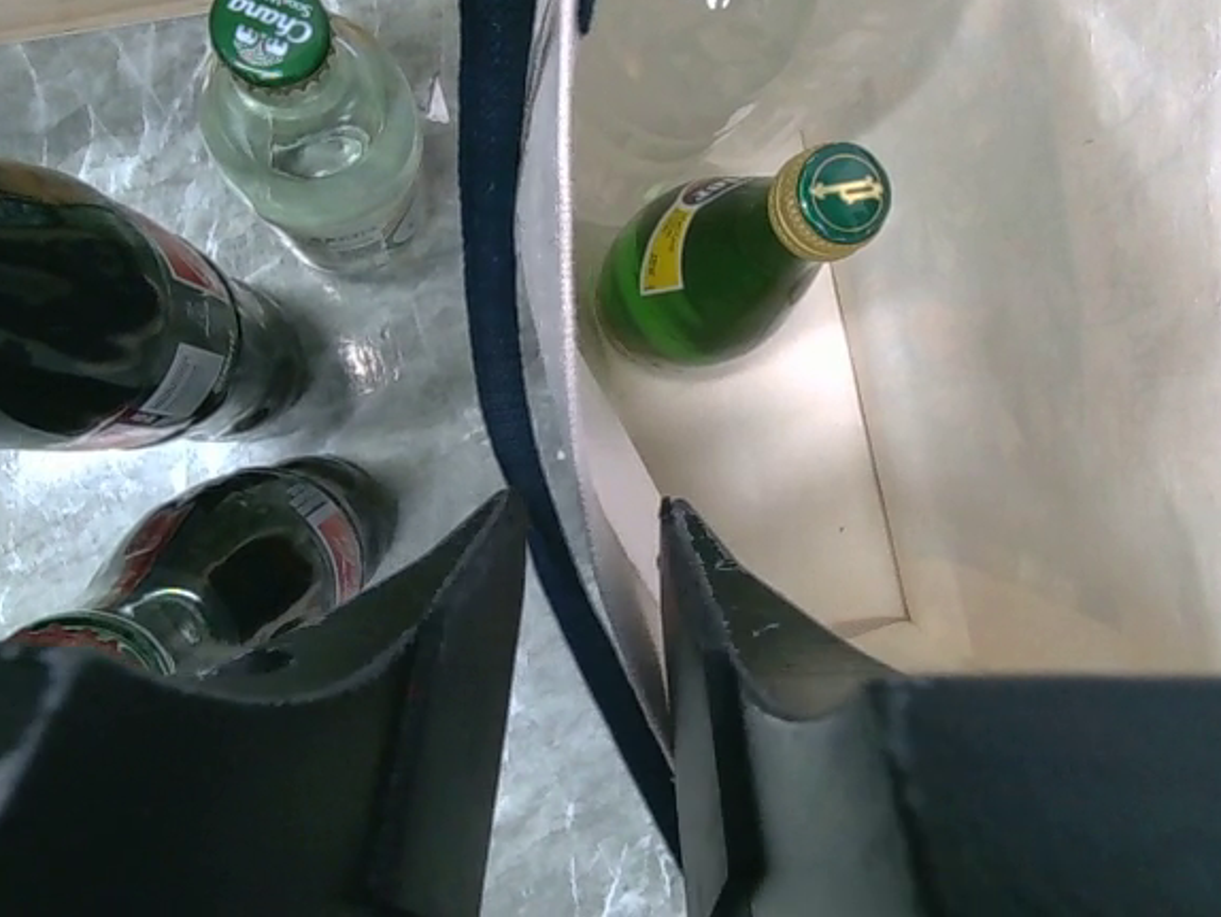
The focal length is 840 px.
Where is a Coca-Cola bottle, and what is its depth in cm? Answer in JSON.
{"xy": [96, 332], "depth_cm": 16.7}
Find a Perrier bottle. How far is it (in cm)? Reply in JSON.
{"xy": [709, 269], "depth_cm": 25.1}
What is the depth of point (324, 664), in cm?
7.4
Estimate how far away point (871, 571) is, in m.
0.404
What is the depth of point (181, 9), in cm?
33.9
